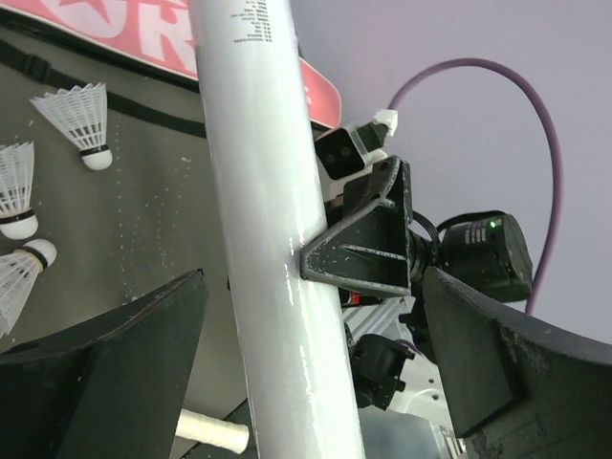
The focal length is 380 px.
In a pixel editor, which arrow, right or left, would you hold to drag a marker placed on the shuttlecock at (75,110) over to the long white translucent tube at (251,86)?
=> right
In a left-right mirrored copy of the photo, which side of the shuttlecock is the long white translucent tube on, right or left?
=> left
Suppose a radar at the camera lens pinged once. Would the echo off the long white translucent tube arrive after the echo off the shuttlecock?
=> no
